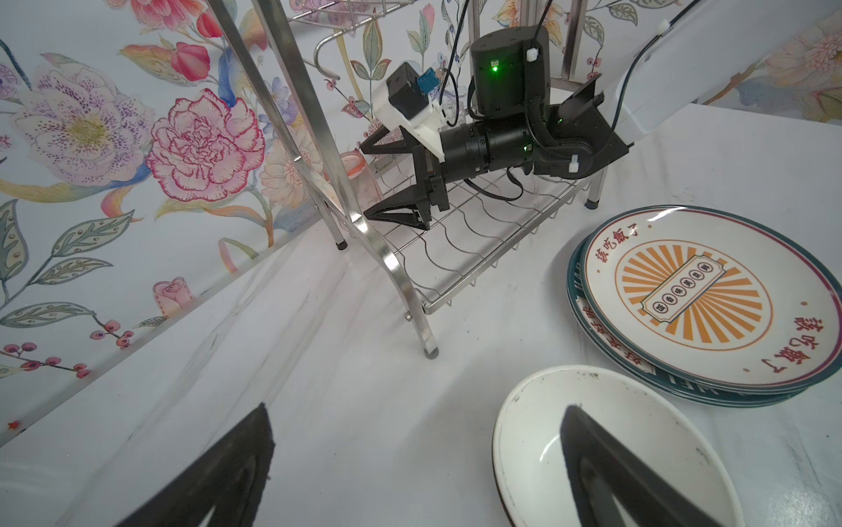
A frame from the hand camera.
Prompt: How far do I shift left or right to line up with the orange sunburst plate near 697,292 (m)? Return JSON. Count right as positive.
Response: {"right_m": 0.286}

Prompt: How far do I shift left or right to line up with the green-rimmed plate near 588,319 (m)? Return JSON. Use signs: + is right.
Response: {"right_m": 0.176}

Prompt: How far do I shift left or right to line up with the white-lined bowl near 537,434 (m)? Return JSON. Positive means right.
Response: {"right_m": 0.090}

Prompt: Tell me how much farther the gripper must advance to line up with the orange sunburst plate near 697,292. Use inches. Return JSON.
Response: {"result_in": 7.3}

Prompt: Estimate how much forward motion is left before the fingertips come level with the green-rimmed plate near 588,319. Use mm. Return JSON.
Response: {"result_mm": 177}

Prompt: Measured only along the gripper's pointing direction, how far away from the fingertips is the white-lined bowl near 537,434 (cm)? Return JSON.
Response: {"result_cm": 7.6}

